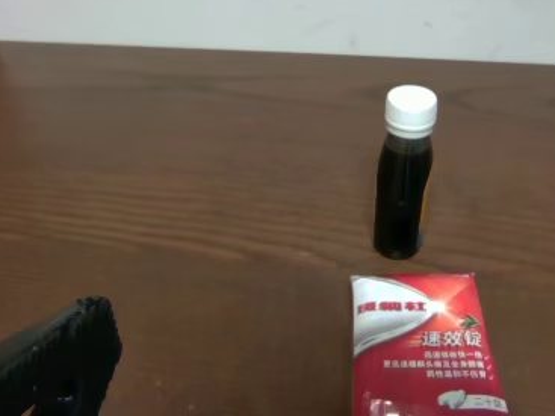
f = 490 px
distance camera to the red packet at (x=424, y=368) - 22.5 cm
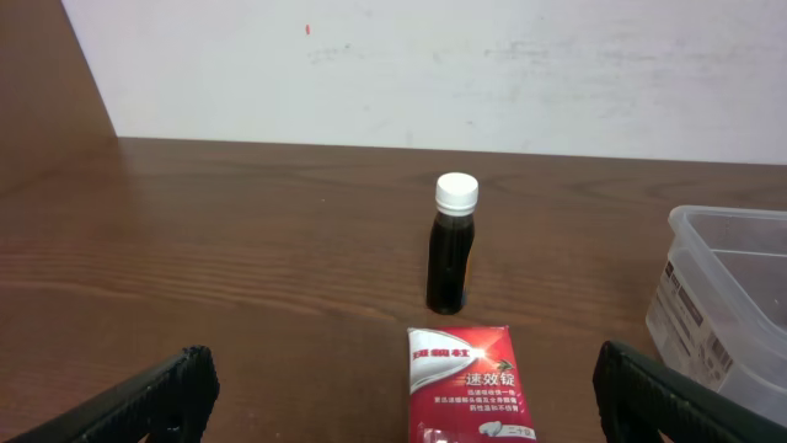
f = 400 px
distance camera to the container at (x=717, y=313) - 22.9 cm
